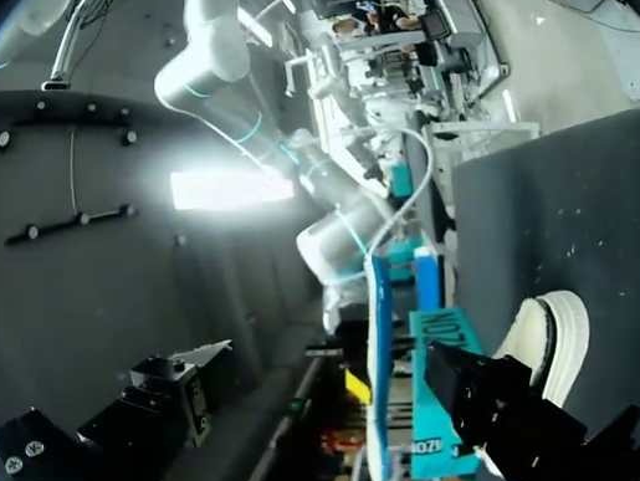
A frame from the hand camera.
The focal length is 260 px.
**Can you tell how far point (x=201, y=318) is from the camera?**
It's roughly 2.84 m from the lens.

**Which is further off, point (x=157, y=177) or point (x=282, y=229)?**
Point (x=282, y=229) is further away.

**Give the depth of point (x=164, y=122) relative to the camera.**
Approximately 2.38 m.

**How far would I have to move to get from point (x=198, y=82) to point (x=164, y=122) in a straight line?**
Approximately 2.75 m.

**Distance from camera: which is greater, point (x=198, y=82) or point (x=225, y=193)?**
Point (x=225, y=193) is further.

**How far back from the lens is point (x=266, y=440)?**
It's roughly 2.68 m from the lens.

